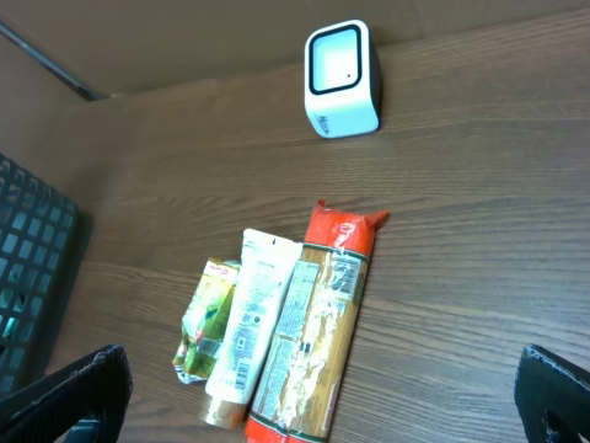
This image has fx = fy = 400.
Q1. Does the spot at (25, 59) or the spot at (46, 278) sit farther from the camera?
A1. the spot at (25, 59)

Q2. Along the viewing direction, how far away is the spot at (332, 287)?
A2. approximately 41.0 cm

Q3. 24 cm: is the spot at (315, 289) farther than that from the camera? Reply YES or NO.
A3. YES

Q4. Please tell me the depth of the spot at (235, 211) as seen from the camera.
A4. approximately 57.6 cm

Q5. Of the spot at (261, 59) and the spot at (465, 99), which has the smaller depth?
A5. the spot at (465, 99)

